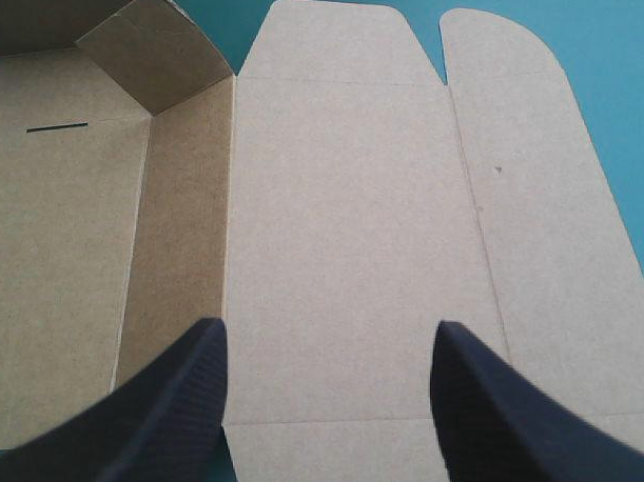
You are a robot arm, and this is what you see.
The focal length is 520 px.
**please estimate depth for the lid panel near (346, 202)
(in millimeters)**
approx. 388 mm

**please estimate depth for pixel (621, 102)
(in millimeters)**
approx. 424 mm

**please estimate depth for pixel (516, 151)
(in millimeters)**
approx. 412 mm

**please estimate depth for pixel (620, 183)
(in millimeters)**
approx. 392 mm

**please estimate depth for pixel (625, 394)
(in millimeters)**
approx. 327 mm

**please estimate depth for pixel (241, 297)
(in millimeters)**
approx. 343 mm

